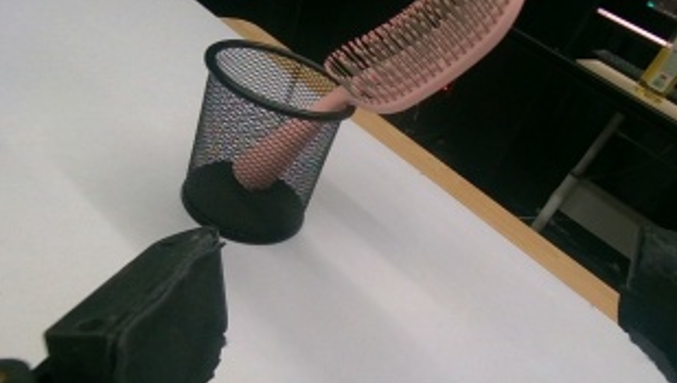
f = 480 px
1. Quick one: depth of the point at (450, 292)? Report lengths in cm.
Around 33.7 cm.
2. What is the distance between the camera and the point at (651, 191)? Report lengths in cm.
Around 149.0 cm.
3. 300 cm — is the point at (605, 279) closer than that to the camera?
Yes.
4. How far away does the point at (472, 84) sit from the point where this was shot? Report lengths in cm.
Around 176.7 cm.
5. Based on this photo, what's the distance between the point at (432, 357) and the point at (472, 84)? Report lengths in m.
Around 1.632 m.
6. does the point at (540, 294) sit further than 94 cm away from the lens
No.
